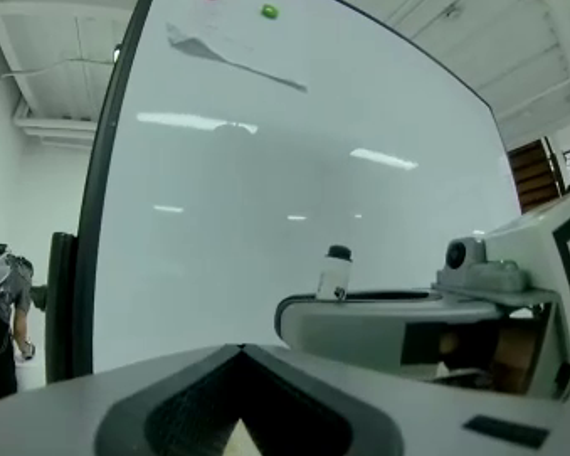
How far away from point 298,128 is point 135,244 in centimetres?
21.1

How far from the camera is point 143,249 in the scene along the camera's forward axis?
0.610 feet

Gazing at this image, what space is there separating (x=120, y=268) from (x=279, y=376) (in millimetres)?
162

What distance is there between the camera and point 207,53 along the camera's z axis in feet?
0.78

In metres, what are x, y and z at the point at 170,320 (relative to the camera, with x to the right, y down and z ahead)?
(-0.094, 0.079, 0.191)

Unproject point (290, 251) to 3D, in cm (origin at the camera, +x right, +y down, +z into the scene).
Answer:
(0.5, 2.4, 25.6)

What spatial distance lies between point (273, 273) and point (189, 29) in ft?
0.94

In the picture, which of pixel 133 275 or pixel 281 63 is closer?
pixel 133 275

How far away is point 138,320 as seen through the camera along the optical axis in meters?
0.18

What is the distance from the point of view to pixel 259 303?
23.4 centimetres

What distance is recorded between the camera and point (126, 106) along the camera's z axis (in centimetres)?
19.0

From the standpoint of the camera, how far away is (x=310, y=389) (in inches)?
2.73

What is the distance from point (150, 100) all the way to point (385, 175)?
11.89 inches

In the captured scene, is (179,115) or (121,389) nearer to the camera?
(121,389)

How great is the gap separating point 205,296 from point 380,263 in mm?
222

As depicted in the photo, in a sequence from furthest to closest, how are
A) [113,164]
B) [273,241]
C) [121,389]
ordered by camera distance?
[273,241] > [113,164] > [121,389]

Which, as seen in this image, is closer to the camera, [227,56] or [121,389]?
[121,389]

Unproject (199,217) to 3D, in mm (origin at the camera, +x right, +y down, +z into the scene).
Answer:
(-75, -9, 213)

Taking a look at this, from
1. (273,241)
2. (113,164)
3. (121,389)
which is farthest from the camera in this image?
(273,241)

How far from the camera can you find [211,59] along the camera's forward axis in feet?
0.79

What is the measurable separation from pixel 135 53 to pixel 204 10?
0.12 metres

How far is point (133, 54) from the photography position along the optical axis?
197mm

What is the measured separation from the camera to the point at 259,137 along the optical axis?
25.4 cm
